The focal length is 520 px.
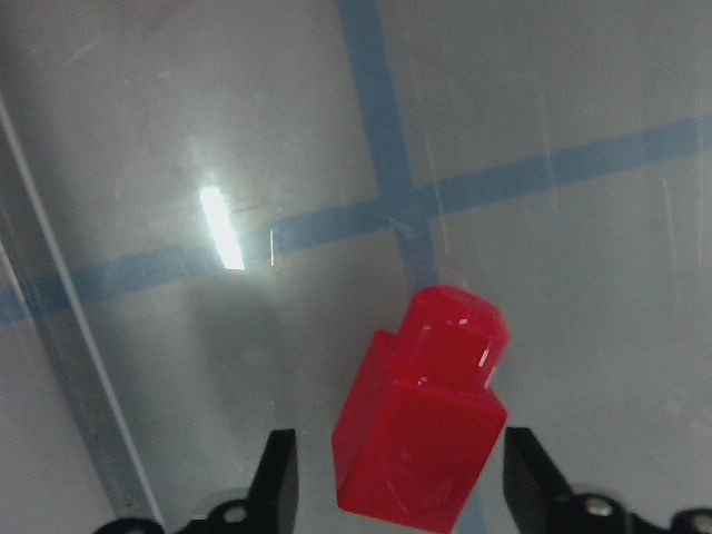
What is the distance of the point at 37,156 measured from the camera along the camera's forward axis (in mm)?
132

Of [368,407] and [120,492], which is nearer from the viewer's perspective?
[368,407]

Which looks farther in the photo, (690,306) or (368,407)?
(690,306)

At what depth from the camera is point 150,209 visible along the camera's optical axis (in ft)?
0.453

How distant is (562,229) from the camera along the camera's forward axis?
151 mm

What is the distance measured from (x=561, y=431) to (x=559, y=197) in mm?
78

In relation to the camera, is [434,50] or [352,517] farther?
[352,517]

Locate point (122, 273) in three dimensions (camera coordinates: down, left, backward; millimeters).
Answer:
(1, 65, -142)

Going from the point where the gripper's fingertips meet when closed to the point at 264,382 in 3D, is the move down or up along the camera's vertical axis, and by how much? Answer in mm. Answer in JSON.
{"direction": "up", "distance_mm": 23}

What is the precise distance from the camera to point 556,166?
146mm

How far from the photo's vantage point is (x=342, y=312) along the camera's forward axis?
152mm

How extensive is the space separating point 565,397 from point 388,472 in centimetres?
7.3

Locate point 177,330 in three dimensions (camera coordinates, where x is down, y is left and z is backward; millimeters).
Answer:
(18, 52, -148)

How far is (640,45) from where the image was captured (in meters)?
0.139

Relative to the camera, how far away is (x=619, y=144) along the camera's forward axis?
14.6 cm

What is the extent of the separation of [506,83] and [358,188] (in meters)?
0.048

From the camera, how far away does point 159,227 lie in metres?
0.140

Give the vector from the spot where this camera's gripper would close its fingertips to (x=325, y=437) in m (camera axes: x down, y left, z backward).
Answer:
(-0.004, 0.023, -0.002)

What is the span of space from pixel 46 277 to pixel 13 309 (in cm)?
1.2

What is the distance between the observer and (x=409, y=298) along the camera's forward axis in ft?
0.500

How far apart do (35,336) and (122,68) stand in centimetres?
7.7

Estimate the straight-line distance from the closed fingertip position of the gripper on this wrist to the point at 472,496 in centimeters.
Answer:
3.5

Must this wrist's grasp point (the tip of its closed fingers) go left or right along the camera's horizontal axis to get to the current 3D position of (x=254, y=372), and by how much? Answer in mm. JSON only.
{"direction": "left", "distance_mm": 44}

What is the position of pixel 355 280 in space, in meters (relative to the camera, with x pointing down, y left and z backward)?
(0.003, 0.001, -0.149)

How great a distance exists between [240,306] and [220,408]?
0.110ft
